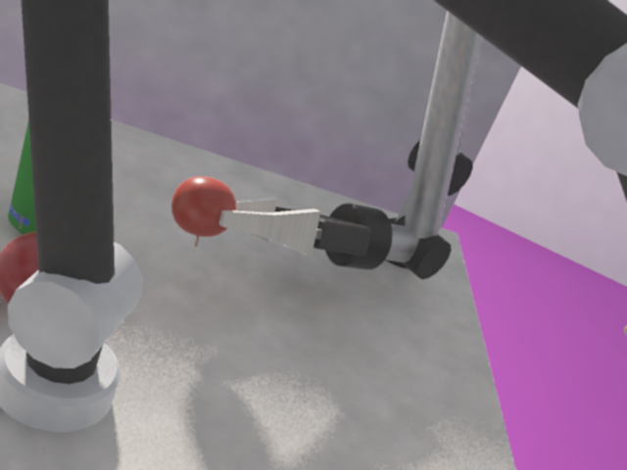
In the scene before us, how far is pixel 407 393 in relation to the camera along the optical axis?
34.76 inches

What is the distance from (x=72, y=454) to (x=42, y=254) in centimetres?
15.6

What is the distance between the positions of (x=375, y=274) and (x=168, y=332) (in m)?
0.309

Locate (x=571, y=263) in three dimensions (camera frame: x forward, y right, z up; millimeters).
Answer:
(3366, 965, -108)

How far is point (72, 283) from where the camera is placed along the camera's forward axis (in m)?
0.631

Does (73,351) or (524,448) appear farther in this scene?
(524,448)

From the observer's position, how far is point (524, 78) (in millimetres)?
3197

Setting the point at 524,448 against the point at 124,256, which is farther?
the point at 524,448

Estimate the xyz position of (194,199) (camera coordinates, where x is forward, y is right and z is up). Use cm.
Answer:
(81.1, -10.7, 3.2)

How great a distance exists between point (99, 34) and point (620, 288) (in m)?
3.055

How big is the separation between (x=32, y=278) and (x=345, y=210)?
39.2 centimetres

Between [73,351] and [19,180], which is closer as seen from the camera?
[73,351]

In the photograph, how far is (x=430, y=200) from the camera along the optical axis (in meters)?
0.976

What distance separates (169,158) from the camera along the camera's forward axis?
1.127 m

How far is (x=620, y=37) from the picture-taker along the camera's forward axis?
1.548 feet

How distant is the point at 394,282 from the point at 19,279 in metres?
0.460

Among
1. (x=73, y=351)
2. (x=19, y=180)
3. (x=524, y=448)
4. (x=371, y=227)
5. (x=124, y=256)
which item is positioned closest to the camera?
(x=73, y=351)

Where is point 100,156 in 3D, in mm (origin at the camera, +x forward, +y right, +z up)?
(609, -144, 53)

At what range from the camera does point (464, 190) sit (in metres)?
3.424

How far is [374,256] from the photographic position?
3.092 ft

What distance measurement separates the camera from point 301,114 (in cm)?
126.6

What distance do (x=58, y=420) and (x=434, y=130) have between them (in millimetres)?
487

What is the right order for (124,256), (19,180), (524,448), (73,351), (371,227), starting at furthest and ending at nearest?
1. (524,448)
2. (371,227)
3. (19,180)
4. (124,256)
5. (73,351)
